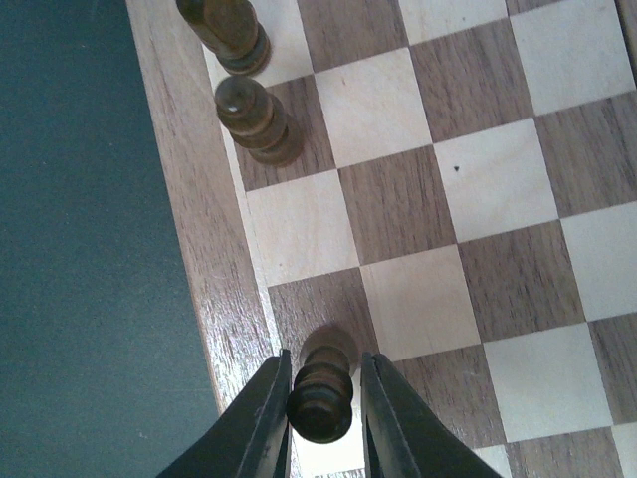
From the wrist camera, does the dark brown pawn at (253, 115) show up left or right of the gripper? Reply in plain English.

Left!

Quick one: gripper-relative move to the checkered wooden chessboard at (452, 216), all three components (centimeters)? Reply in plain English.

That's 3.7 cm to the right, 2.7 cm up and 3.6 cm forward.

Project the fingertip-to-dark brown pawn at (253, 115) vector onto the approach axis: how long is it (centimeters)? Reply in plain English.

1.7 cm along the approach axis.

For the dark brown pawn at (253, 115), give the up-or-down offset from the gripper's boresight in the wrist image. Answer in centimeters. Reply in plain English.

Nudge it 5.9 cm up.

